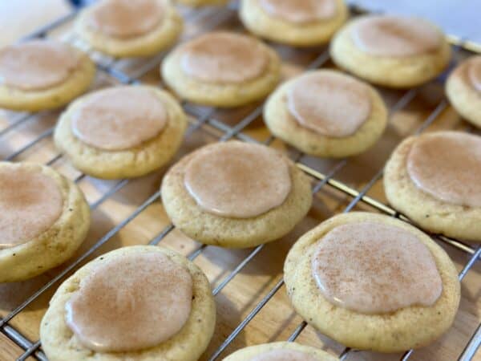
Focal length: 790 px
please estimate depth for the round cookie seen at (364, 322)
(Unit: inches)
11.0 in

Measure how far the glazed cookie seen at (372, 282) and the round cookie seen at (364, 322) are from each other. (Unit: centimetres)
1.5 cm

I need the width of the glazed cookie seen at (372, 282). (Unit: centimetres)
6.5 cm

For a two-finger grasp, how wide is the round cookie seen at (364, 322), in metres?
0.063 m

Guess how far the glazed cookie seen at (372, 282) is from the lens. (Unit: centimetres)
28.5 cm

